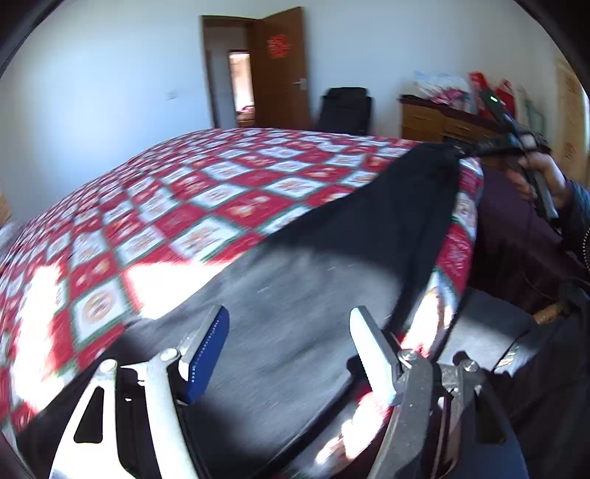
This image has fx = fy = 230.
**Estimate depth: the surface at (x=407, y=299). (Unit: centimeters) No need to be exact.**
20 centimeters

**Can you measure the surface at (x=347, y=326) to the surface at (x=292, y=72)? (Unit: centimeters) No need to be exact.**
281 centimeters

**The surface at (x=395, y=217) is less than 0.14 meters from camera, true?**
no

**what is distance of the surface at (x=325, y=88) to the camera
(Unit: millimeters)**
2018 millimeters

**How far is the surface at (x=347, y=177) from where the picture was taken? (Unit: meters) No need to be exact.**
0.41 meters

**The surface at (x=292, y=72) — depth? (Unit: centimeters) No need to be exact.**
201 centimeters

